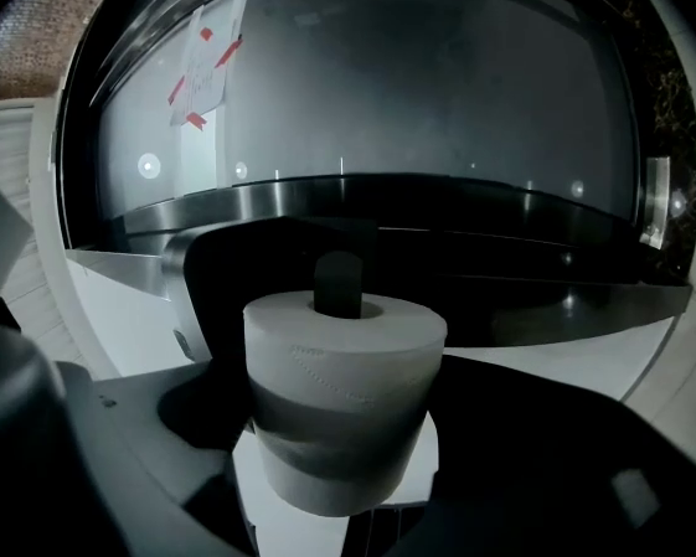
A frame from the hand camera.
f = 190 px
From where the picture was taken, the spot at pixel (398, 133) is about 273 mm away.
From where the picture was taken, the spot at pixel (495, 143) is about 241 mm away.
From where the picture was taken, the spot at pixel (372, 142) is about 289 mm away.
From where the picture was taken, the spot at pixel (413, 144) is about 277 mm away.
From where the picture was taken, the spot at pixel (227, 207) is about 384 mm away.
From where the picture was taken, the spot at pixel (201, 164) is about 361 mm away.
